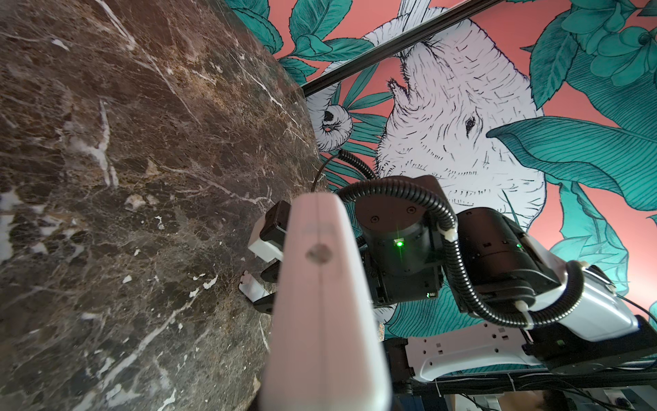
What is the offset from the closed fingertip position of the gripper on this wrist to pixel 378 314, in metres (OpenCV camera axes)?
(0.199, 0.328, 0.711)

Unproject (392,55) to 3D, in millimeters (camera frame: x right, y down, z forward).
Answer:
(244, -455, 790)

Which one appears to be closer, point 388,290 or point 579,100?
point 388,290

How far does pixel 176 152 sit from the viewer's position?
24.8cm

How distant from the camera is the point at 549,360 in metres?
0.31

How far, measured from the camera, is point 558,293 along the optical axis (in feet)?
0.64

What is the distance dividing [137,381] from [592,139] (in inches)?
39.24

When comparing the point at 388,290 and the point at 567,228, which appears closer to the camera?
the point at 388,290

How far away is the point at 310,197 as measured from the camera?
2.49 inches

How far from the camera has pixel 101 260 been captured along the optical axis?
0.17 metres

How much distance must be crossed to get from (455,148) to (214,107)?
0.69m

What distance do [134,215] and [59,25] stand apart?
148mm

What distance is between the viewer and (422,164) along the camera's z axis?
753 millimetres

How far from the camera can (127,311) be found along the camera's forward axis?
0.17 metres

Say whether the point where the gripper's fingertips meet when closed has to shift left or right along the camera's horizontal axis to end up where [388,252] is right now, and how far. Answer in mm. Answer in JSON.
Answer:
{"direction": "right", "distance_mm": 52}

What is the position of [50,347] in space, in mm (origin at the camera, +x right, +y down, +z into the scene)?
(-156, 80, 133)

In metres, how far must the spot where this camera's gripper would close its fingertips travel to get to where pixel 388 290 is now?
0.15

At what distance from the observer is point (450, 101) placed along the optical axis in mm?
728

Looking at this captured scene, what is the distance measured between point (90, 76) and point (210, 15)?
275 mm

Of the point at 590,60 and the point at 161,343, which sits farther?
the point at 590,60

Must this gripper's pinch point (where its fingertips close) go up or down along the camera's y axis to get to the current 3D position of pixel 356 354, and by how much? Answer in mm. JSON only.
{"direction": "up", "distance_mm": 26}

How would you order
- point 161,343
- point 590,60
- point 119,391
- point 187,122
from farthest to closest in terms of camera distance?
point 590,60, point 187,122, point 161,343, point 119,391

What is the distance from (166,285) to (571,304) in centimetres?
35.3

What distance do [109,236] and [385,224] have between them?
0.676 ft

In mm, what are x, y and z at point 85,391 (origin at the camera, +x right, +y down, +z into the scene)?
(-144, 111, 140)

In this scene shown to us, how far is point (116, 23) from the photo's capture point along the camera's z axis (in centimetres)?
22.4

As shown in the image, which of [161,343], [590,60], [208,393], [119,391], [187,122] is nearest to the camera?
[119,391]
